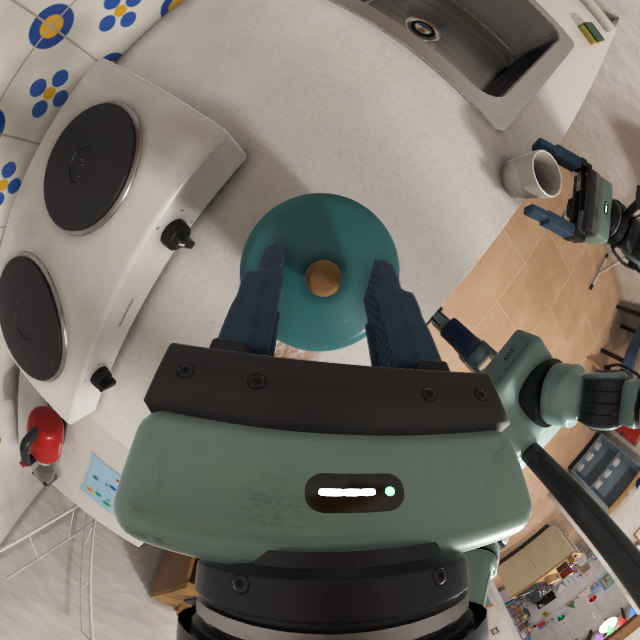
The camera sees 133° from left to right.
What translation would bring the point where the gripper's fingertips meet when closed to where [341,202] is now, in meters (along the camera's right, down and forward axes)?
(0.010, -0.050, 0.013)

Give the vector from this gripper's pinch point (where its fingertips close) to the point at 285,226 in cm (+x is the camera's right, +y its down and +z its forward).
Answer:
(-2.5, -3.3, 1.4)

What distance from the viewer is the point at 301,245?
16.7 centimetres

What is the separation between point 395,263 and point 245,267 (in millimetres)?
100

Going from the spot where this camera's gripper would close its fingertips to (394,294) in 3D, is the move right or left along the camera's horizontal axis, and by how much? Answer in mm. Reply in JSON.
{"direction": "right", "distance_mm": 29}

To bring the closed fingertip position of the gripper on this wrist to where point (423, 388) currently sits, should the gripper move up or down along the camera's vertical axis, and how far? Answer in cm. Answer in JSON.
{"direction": "down", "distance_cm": 4.3}

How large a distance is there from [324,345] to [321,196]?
3.93 inches

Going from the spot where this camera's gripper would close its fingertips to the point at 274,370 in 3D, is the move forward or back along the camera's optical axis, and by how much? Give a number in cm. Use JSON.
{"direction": "back", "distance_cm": 8.6}

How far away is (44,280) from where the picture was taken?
0.21 metres

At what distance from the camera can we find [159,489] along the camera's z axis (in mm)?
37

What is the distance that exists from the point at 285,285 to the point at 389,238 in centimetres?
7.6

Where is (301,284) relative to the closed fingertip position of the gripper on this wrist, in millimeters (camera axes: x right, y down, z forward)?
(-15, 3, 21)

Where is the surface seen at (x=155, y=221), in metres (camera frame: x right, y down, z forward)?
(-0.158, -0.095, 0.220)

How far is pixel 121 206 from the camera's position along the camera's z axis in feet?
0.69

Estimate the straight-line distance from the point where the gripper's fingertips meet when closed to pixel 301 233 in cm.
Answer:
3.5

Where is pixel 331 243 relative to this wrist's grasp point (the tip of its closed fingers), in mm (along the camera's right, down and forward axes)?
(4, -22, 16)

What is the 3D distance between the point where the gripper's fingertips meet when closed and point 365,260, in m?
0.04

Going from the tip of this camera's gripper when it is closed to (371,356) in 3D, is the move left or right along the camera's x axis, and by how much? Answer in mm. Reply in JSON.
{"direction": "right", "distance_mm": 20}

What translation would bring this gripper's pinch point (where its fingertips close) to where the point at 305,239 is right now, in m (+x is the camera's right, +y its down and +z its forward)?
(-0.013, -0.025, 0.015)

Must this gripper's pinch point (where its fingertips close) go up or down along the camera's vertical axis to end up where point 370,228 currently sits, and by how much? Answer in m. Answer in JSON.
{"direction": "up", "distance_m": 0.034}
